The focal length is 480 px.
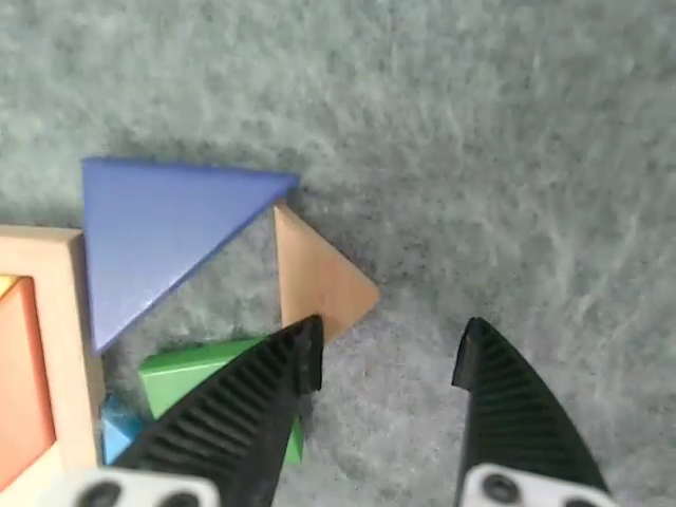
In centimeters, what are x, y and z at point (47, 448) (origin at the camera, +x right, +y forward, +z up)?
(-7.7, 13.0, -5.4)

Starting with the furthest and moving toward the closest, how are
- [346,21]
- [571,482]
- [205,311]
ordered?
[205,311]
[346,21]
[571,482]

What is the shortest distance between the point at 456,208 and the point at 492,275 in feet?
0.07

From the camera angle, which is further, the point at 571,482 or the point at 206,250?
the point at 206,250

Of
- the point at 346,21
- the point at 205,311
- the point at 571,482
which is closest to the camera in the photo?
the point at 571,482

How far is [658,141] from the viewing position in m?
0.11

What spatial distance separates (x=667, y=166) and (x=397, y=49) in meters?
0.07

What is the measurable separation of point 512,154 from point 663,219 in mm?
40

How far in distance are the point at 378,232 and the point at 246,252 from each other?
3.4 centimetres

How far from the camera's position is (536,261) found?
0.12m

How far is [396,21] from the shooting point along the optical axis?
0.339 feet

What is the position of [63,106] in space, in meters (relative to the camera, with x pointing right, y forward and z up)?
(-0.062, 0.112, 0.033)

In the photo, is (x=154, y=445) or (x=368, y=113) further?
(x=368, y=113)

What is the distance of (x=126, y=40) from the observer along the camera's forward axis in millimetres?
107

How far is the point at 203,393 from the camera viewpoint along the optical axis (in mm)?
95

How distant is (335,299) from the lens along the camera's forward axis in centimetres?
12.1

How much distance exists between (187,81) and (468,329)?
0.09 meters

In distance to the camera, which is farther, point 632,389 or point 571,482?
point 632,389

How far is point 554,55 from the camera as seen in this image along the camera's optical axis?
0.10 metres

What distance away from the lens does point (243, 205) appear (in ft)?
0.37

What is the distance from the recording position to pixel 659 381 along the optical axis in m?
0.13

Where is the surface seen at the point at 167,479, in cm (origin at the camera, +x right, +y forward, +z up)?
(-2.5, 7.3, -3.5)

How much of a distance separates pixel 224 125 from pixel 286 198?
2.2 centimetres
